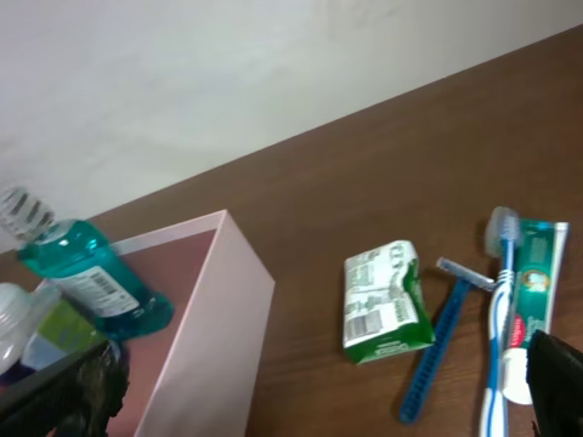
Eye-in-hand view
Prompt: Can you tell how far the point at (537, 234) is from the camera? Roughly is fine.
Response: 28 centimeters.

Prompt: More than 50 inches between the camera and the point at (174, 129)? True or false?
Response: False.

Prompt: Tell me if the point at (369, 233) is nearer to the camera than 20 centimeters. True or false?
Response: False.

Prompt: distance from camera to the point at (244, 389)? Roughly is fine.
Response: 28 centimeters.

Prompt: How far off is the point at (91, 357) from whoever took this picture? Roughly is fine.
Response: 8 centimeters.

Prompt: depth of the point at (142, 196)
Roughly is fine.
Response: 70 centimeters.

